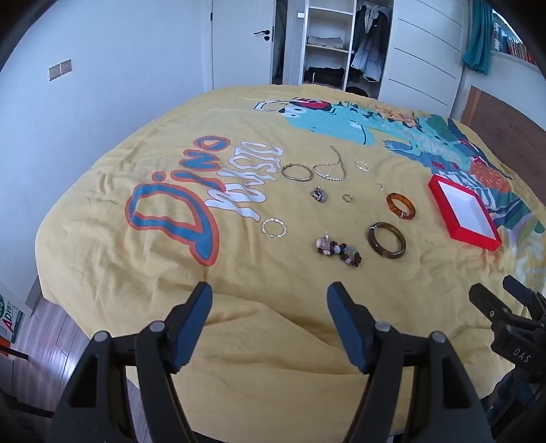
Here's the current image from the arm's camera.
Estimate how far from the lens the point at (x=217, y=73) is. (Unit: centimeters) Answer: The point at (x=217, y=73) sits about 184.1 centimeters away.
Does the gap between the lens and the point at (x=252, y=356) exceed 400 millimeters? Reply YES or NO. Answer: NO.
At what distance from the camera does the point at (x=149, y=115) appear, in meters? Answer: Looks like 1.376 meters.
